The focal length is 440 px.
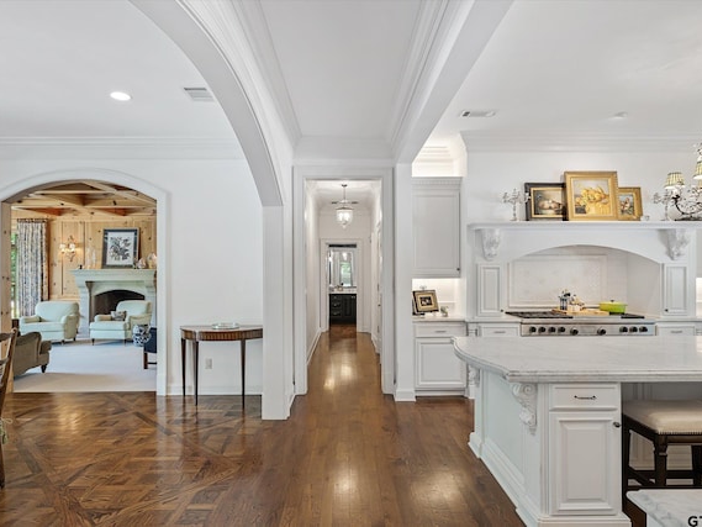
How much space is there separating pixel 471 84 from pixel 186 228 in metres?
3.45

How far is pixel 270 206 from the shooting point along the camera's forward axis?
4.38m

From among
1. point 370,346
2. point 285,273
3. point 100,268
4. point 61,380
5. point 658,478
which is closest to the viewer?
point 658,478

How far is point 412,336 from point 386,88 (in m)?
2.66

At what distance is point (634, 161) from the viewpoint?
510 centimetres

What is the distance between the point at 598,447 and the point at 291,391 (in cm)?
320

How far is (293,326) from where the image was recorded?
16.0 feet

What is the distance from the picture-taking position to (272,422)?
13.7 feet

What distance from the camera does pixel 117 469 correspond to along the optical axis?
3182 mm

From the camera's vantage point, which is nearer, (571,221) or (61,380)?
(571,221)

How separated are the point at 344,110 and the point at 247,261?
2069 mm

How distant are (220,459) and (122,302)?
24.2ft

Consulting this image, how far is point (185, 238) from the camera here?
5.12 meters

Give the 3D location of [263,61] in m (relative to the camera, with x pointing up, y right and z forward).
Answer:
(1.40, -0.61, 3.03)

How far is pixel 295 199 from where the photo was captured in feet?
16.6

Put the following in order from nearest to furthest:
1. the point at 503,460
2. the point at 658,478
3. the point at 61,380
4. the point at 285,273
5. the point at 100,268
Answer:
1. the point at 658,478
2. the point at 503,460
3. the point at 285,273
4. the point at 61,380
5. the point at 100,268

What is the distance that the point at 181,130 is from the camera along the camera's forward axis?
185 inches

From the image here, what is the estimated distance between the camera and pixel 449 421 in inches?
164

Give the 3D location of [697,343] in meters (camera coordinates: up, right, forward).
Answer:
(-0.55, 2.36, 2.98)

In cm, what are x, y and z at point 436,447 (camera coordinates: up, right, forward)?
(-149, 69, 355)

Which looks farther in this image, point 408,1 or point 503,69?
point 503,69

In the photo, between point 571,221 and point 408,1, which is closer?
point 408,1

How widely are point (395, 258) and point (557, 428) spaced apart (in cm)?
291
